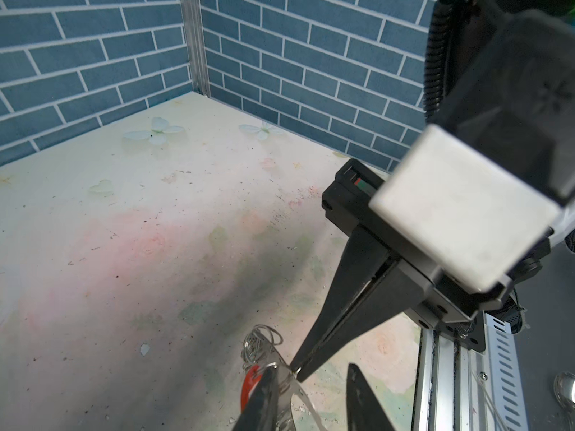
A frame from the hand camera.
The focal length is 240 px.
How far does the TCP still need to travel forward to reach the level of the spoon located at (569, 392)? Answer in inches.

5.2 in.

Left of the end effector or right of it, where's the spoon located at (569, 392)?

Right.

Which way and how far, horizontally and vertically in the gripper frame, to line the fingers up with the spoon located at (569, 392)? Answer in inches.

Right: 13.4 in, down: 9.2 in.

